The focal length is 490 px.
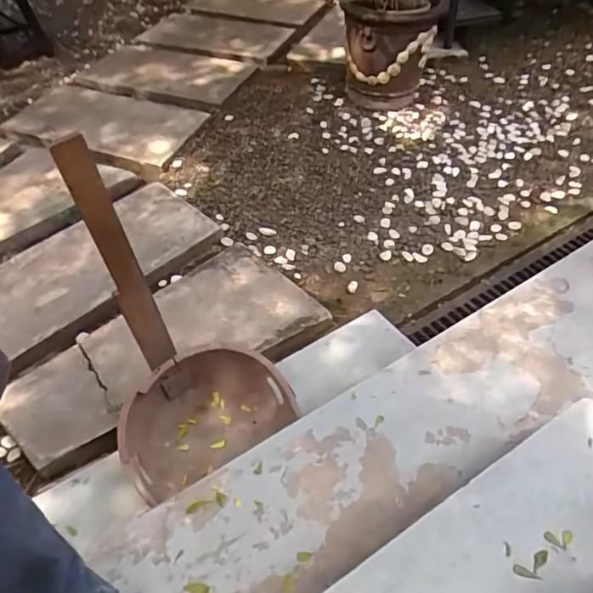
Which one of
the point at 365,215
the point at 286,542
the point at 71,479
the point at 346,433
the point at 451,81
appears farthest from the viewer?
the point at 451,81

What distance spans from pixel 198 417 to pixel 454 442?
2.181 ft

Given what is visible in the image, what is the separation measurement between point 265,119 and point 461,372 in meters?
1.55

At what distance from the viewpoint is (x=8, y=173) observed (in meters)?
2.09

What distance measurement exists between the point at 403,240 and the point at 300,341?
593 mm

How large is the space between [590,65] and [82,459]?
2474 mm

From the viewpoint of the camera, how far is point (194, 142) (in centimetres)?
223.2

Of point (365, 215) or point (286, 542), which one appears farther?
point (365, 215)

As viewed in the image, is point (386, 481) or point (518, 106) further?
point (518, 106)

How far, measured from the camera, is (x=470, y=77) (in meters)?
2.19

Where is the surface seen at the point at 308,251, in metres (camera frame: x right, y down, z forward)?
(0.047, -0.173, 1.878)

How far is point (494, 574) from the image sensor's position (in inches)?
31.84

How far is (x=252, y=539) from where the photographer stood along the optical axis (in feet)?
3.32

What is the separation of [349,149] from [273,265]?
70.7 centimetres

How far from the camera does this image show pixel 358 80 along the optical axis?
210.6 centimetres

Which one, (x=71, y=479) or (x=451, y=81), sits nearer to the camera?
(x=71, y=479)

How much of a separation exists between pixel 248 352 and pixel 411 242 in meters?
0.85

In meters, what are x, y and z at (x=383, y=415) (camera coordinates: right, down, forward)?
(0.207, 0.282, 1.171)

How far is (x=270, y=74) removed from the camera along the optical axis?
256.8cm

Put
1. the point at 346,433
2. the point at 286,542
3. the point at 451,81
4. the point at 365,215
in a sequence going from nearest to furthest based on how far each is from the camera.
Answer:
the point at 286,542, the point at 346,433, the point at 365,215, the point at 451,81

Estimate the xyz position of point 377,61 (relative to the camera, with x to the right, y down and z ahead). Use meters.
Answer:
(0.318, -0.921, 1.928)

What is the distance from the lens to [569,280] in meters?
1.33

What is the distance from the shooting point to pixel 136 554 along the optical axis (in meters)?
1.00
